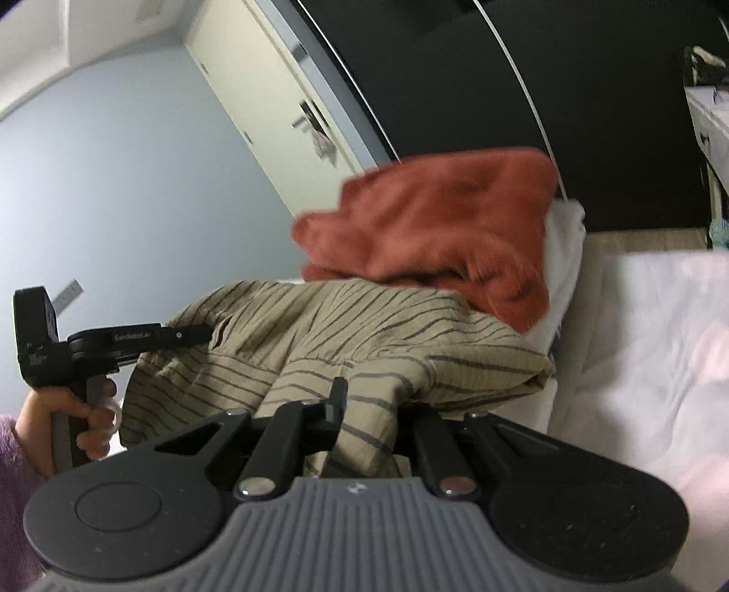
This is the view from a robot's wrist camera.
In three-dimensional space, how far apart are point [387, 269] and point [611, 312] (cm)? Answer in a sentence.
The distance of point [387, 269] from point [611, 312] is about 24.6 cm.

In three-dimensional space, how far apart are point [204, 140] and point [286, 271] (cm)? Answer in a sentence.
The distance of point [204, 140] from point [286, 271] is about 104.0 cm.

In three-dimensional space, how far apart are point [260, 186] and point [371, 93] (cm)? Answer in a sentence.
The distance of point [260, 186] from point [371, 93] is about 108.3 cm.

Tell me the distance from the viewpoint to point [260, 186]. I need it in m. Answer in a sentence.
The range from the camera to point [260, 186] is 2.042 m.

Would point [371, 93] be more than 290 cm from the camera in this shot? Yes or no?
No.

